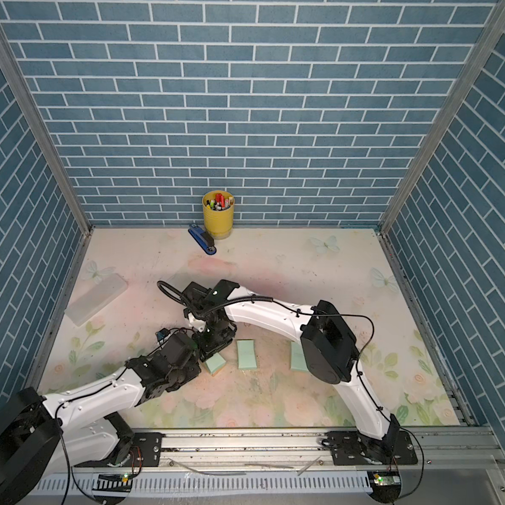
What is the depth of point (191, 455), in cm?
75.0
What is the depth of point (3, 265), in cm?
80.1
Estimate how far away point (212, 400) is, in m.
0.831
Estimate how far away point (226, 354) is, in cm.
90.5
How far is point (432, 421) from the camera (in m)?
0.803
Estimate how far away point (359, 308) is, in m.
1.019
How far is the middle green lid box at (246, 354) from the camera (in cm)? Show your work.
Physical size ~ 8.6 cm
Endpoints: (246, 338), (246, 369)
Size in pixels = 369 - 338 = 31 px
Focal length ~ 310 px
Distance = focal length * physical size / size in pixels = 310 * 8.6 / 31 = 86.0 cm
